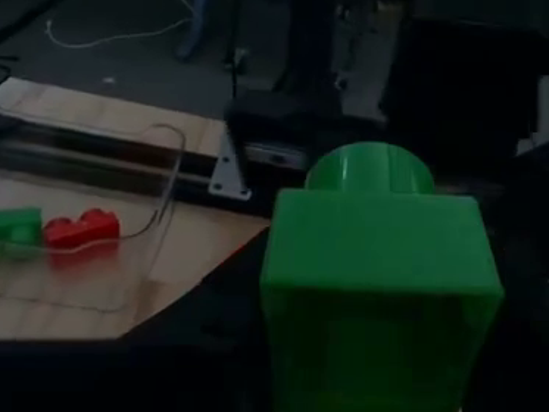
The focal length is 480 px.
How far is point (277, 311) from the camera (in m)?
0.07
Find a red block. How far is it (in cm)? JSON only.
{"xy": [71, 236], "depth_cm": 44.7}
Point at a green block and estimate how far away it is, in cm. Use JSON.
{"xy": [381, 286], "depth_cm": 6.6}
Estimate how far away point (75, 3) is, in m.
2.85
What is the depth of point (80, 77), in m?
2.27
